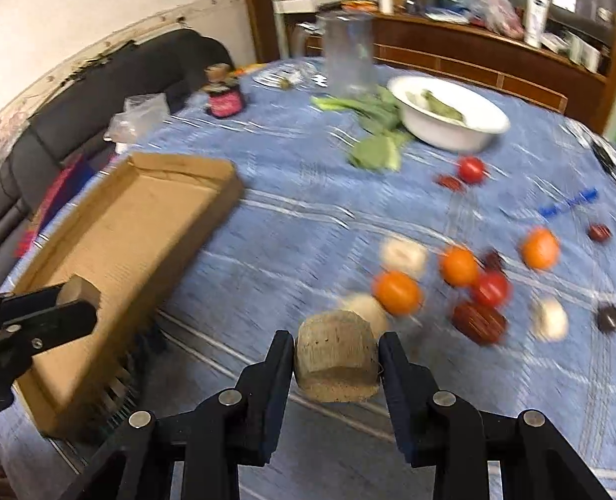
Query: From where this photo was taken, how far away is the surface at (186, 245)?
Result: 25.3 cm.
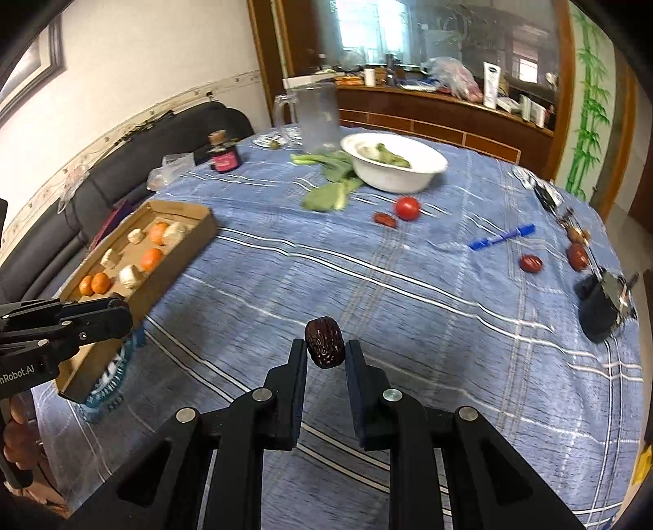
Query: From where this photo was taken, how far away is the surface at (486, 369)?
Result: 16.1 cm.
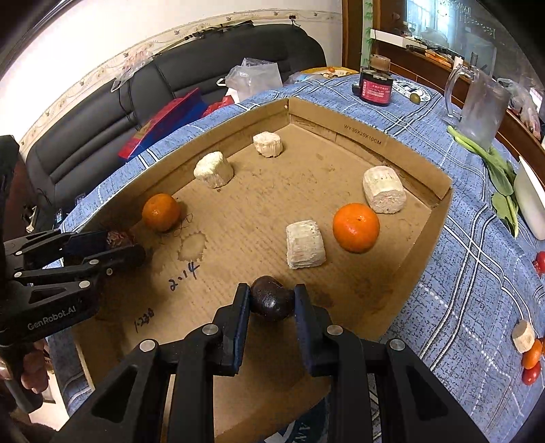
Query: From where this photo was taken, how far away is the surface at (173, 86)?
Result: 70.4 cm.
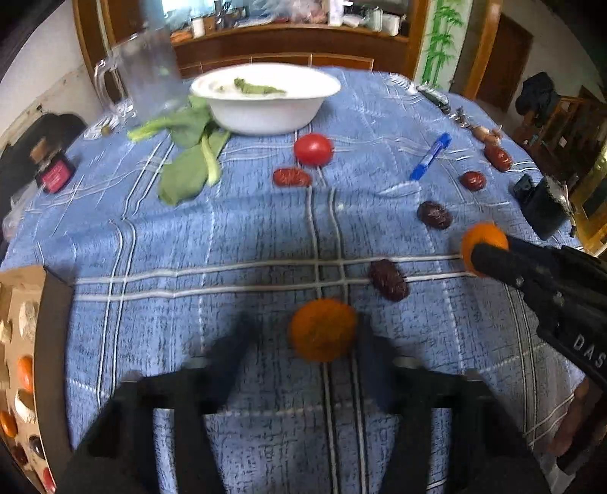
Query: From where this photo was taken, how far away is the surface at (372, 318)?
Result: 12.7 cm.
